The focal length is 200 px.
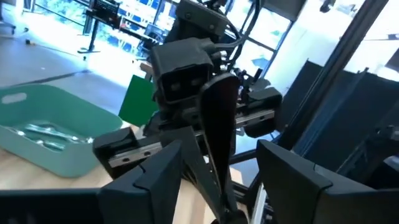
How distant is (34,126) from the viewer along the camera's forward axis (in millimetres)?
563

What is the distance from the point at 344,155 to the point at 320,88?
2.62 m

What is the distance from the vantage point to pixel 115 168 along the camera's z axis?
0.602 ft

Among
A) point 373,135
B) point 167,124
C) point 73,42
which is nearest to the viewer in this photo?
point 167,124

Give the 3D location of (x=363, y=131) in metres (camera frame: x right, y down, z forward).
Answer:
(2.003, 0.217, 2.466)

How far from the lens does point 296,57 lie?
4.22 m

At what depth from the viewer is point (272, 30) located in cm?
431.7

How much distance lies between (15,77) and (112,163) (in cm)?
303.0

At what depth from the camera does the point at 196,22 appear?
0.21 m

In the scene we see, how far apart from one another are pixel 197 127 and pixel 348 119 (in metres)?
3.21

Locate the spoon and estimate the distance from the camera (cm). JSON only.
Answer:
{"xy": [218, 127], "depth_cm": 12.6}

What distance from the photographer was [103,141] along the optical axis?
0.17 metres

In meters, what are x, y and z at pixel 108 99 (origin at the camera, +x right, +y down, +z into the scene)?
(-1.293, -0.197, 2.785)

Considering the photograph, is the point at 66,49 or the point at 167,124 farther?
the point at 66,49

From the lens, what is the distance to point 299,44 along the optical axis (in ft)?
13.70

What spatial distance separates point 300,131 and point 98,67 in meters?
3.98

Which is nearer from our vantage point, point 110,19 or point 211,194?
point 211,194

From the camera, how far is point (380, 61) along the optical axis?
124.00 inches
